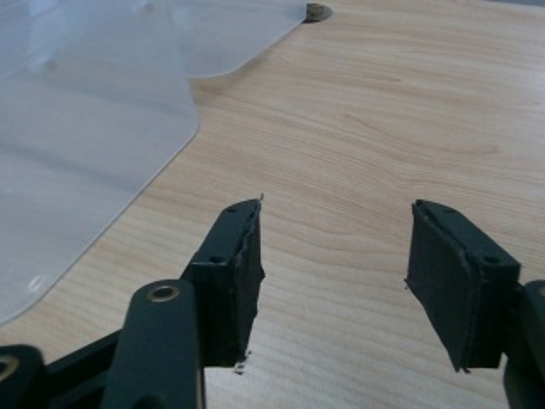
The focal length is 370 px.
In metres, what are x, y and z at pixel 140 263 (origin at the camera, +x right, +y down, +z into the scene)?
(-0.063, 0.028, 0.184)

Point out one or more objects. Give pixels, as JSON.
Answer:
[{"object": "clear box", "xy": [53, 138]}]

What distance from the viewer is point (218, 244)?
3.15 inches

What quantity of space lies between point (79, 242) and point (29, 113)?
0.065 metres

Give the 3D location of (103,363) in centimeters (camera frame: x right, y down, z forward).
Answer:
(-2.9, 2.8, 6.7)

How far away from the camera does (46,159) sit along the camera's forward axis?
16.8 cm

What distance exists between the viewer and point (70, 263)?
0.187 metres

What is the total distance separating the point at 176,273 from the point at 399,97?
192 millimetres

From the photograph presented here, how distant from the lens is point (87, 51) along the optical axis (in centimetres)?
16.6

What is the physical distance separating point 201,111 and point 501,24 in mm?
290

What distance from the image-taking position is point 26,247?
6.75 inches

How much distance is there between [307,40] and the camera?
330 millimetres

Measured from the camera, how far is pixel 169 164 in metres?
0.232

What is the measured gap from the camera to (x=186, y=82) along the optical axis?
0.228m

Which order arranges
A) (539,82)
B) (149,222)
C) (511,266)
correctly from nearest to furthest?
1. (511,266)
2. (149,222)
3. (539,82)

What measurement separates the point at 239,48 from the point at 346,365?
0.233 meters

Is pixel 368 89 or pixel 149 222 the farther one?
pixel 368 89

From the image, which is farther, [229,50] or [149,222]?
[229,50]
